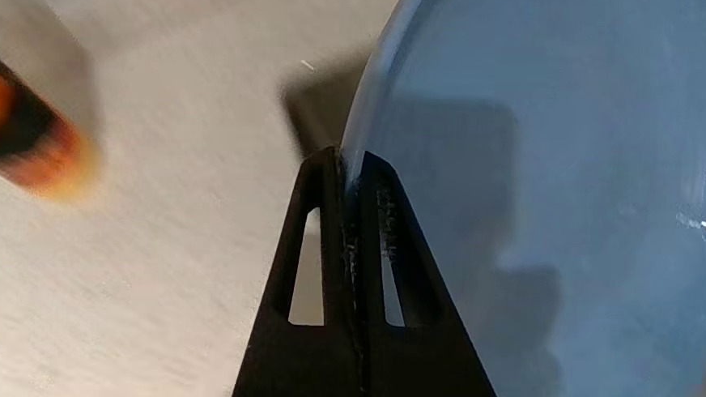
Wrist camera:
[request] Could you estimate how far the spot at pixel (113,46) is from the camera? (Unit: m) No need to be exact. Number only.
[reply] 0.38
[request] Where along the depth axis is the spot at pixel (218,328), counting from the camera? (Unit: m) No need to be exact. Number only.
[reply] 0.28
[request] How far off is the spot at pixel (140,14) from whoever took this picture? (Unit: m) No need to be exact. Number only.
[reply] 0.39
